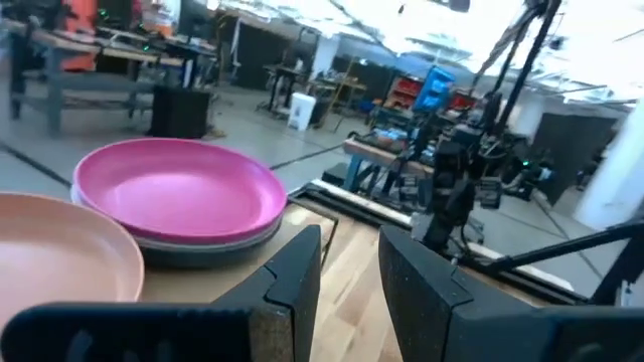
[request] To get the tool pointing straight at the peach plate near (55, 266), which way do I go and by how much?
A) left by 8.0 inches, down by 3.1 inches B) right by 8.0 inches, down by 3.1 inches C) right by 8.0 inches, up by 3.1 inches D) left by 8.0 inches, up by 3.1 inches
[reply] A)
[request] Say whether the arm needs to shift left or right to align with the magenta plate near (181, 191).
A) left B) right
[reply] A)
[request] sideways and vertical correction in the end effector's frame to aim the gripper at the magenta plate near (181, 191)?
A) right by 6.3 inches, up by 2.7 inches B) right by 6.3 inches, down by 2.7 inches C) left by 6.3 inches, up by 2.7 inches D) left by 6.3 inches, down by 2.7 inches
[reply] D)
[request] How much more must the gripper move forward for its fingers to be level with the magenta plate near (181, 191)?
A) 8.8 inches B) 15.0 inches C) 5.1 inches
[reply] A)
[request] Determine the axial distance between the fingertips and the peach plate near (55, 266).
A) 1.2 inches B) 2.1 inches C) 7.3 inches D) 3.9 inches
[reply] D)
